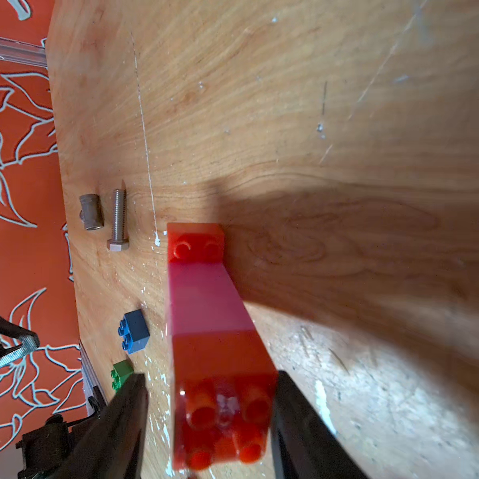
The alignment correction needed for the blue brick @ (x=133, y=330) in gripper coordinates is 81mm to the left and 128mm down.
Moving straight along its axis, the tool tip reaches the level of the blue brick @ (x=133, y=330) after 153mm.
